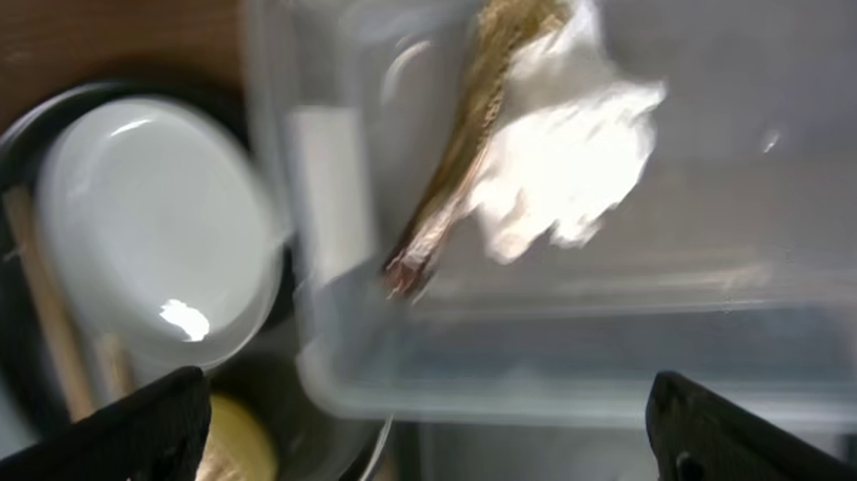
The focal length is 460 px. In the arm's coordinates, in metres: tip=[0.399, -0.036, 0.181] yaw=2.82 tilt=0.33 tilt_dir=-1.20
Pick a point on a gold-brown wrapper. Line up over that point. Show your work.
Gold-brown wrapper: pixel (523, 13)
Where the gripper would land: (490, 239)
Error right in the picture ~ 0.014 m
Error up in the picture ~ 0.107 m
Picture right, in the arm's axes = (cos(yaw), sin(yaw)) = (cos(2.82), sin(2.82)) = (-0.949, 0.316)
Picture up, in the arm's axes = (-sin(yaw), cos(yaw)) = (-0.316, -0.949)
Move = error right * picture right + error up * picture up = 0.014 * (-0.949, 0.316) + 0.107 * (-0.316, -0.949) = (-0.047, -0.097) m
Goal = tip + move = (0.399, -0.036) + (-0.047, -0.097) = (0.352, -0.133) m
Distance to move = sqrt((-0.047)**2 + (-0.097)**2) = 0.108 m
Lined up to begin with (within 0.02 m)? 0.108 >= 0.02, so no
